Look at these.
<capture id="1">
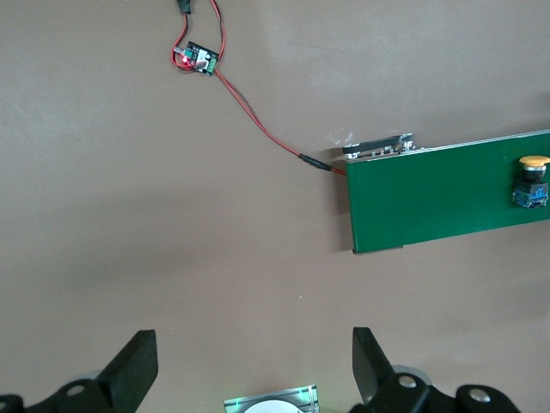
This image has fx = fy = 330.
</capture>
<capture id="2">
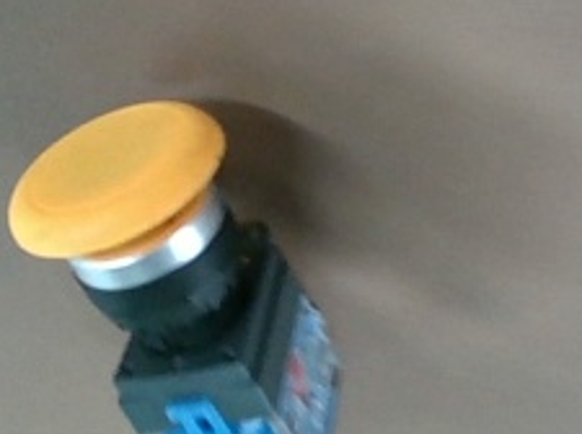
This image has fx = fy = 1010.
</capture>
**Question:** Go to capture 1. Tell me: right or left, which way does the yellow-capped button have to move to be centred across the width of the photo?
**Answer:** Left

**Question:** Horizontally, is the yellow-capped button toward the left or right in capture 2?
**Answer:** Left

